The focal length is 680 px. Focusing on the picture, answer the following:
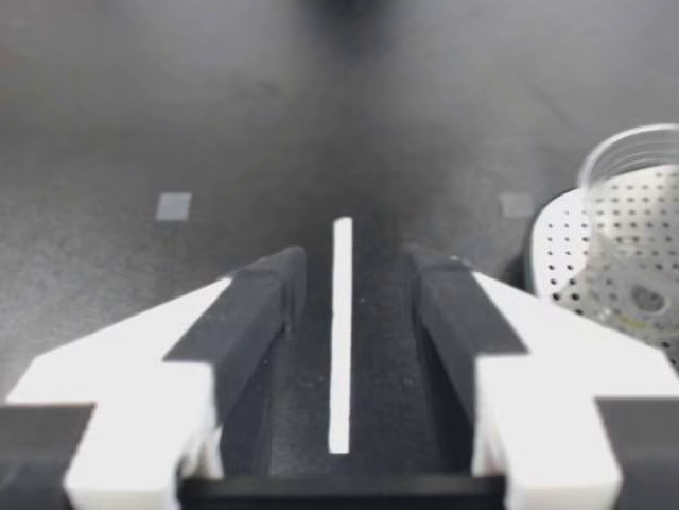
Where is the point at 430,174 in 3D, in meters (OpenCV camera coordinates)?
(0.060, -0.058, 0.434)

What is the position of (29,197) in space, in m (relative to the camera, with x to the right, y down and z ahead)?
(-0.195, -0.043, 0.429)

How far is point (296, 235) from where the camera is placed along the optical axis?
1.343 feet

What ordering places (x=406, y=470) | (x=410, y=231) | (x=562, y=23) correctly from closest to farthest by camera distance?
(x=406, y=470), (x=410, y=231), (x=562, y=23)

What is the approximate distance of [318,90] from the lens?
48.1 centimetres

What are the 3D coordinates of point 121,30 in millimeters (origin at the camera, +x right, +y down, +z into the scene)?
(-168, -183, 526)

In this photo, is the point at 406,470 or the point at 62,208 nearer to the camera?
the point at 406,470

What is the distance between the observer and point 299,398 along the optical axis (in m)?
0.350

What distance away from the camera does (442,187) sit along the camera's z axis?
0.428 meters

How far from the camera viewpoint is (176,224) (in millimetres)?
414

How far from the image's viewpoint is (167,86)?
1.593 feet

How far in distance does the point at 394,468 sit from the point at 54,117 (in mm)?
332

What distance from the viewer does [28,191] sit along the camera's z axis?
16.97 inches

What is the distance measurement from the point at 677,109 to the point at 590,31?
0.316 feet

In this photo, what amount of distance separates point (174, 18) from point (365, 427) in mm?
366

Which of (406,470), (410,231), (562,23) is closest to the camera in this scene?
(406,470)

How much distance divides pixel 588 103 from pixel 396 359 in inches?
9.50

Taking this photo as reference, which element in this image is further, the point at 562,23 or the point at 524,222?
the point at 562,23

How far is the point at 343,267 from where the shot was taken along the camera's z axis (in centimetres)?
39.5

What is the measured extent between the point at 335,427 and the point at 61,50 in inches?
14.37

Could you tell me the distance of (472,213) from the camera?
1.364 feet

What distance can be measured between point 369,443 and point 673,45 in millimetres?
382
